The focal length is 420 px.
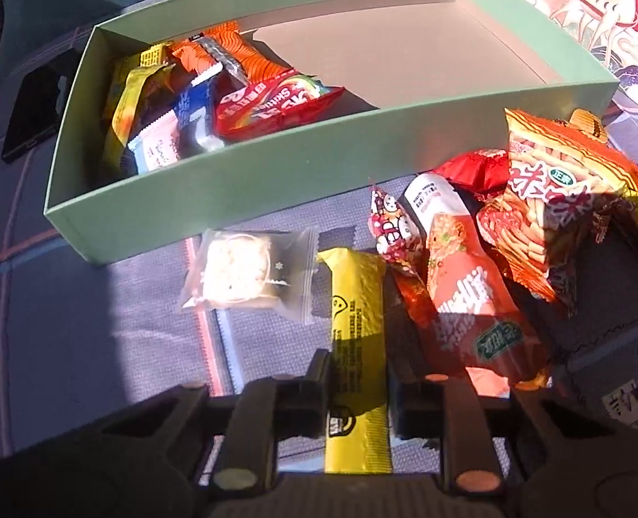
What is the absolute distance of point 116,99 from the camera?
0.286 metres

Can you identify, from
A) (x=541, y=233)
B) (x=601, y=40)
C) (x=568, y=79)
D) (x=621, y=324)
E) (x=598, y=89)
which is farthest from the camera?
(x=601, y=40)

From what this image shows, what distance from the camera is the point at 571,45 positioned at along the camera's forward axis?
254mm

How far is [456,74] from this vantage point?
0.310 metres

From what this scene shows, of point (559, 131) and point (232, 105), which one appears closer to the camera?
point (559, 131)

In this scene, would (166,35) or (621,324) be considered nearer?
(621,324)

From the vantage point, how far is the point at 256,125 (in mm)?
242

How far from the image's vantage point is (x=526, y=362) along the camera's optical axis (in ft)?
0.524

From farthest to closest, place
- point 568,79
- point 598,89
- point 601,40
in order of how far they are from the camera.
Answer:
1. point 601,40
2. point 568,79
3. point 598,89

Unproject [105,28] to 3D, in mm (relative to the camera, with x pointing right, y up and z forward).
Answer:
(-205, 213, 306)

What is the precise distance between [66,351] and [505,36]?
1.454 feet

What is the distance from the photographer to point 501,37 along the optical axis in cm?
33.7

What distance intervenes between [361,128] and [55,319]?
213 millimetres

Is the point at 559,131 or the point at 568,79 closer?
the point at 559,131

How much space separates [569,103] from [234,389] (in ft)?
0.898

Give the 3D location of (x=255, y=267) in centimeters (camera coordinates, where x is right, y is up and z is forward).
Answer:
(-3.2, -0.4, 21.0)

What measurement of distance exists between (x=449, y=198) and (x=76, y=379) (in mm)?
229

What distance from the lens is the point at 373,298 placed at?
0.159m

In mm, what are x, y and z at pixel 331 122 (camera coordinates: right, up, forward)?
(6, 68, 198)

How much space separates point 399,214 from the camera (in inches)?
8.17

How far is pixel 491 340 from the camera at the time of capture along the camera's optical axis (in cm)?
16.6

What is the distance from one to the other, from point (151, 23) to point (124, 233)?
0.237 metres
